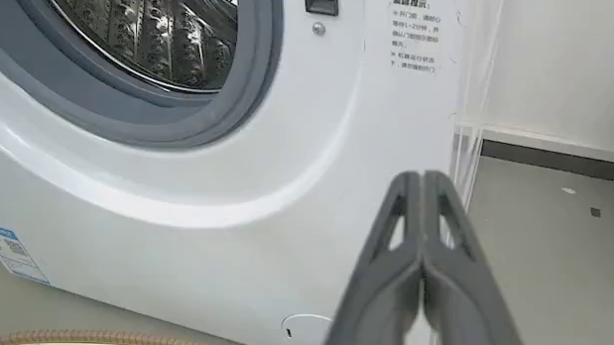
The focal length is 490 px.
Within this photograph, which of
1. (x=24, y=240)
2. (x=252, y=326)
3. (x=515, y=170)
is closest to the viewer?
(x=252, y=326)

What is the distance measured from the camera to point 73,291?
741 millimetres

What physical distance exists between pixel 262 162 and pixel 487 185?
1.843 feet

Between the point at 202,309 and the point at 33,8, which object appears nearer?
the point at 33,8

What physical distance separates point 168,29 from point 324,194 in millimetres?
389

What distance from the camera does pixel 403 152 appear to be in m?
0.345

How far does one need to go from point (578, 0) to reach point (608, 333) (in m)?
0.491

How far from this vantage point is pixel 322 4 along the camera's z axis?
1.061 feet

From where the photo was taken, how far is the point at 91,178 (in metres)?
0.566

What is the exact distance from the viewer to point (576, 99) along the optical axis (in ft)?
2.496

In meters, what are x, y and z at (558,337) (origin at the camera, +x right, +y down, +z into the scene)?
(0.340, 0.228, 0.617)

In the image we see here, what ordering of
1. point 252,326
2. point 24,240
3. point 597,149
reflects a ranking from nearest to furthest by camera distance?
1. point 252,326
2. point 24,240
3. point 597,149

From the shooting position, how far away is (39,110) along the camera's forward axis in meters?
0.535

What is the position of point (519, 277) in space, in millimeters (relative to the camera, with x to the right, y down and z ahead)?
(319, 160, 698)

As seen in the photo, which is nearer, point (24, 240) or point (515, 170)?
point (24, 240)

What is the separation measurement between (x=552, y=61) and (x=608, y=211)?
0.286 meters

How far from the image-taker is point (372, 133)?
34.6 centimetres

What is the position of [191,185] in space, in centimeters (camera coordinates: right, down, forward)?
(-10.8, 1.2, 50.6)

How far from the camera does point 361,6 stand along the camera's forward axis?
0.310 metres

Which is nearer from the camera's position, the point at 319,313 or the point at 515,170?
the point at 319,313

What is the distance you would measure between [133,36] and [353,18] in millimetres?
386

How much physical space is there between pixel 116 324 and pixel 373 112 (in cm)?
54.6

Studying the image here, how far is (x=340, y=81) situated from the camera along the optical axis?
0.355m
